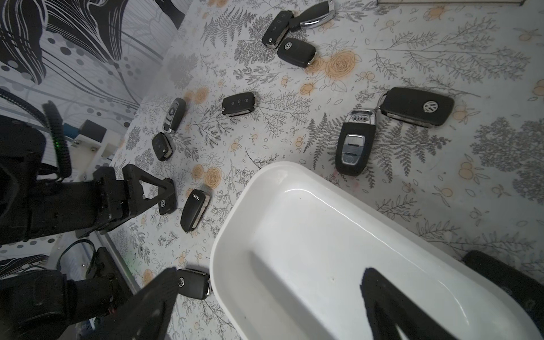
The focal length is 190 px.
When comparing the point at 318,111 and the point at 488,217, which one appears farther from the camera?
the point at 318,111

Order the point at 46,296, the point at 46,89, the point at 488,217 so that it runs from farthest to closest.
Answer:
the point at 46,89 → the point at 46,296 → the point at 488,217

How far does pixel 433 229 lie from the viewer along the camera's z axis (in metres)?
0.19

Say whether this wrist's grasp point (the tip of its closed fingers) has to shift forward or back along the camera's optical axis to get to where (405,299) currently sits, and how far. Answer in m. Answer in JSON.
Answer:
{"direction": "back", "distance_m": 0.023}

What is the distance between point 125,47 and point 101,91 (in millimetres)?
124

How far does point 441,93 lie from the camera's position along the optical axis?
21.6 cm

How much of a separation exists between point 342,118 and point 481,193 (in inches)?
6.14

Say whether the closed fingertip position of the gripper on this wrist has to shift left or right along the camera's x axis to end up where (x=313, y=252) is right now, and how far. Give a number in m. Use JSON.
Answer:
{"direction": "right", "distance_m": 0.053}

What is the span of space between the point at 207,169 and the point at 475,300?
1.189ft

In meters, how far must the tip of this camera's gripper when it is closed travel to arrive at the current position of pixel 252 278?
0.17

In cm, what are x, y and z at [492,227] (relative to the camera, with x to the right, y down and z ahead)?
(20.4, 4.9, 17.4)

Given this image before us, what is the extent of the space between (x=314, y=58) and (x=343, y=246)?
261mm

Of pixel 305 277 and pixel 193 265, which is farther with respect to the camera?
pixel 193 265

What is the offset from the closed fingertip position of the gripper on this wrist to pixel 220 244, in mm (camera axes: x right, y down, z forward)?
(-58, 31, 131)

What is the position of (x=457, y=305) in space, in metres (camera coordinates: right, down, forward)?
(0.170, 0.113, 0.171)

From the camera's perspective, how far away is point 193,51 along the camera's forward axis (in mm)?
461

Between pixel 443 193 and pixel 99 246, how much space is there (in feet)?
2.08

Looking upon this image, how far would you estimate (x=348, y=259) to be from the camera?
0.21 metres

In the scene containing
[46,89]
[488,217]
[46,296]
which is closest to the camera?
[488,217]

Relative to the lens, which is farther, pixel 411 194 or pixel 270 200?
pixel 270 200

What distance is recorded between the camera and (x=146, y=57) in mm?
540

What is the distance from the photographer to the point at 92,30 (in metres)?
0.44

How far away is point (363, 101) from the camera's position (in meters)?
0.25

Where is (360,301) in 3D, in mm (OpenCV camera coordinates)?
(97, 129, 201)

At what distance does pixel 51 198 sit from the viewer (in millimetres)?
209

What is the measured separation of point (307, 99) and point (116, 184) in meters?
0.29

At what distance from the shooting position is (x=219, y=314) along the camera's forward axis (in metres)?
0.27
